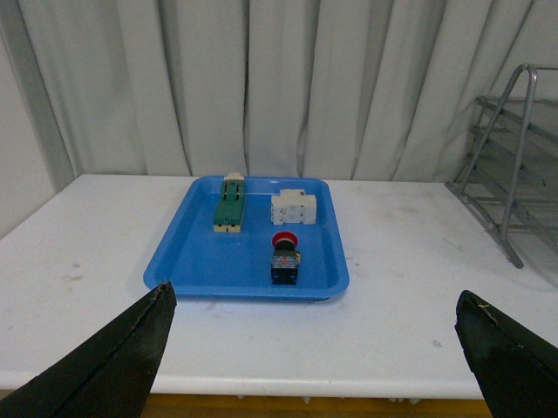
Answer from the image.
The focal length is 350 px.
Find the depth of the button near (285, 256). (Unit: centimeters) Approximately 47.1 centimeters.
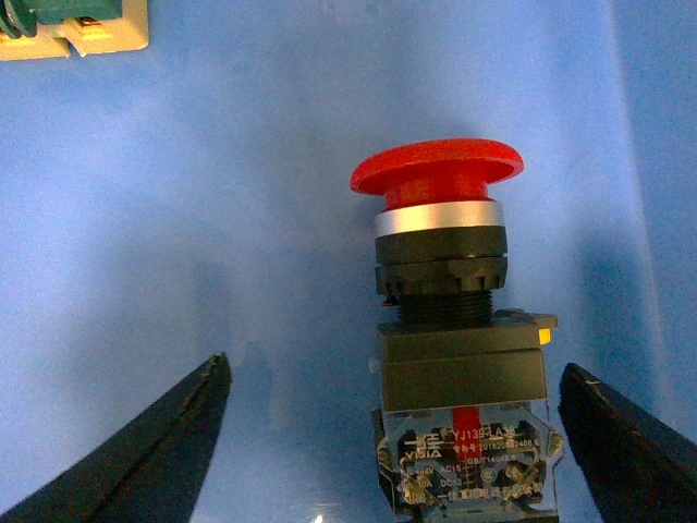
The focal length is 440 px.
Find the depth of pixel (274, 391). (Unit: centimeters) Approximately 11.5 centimeters.
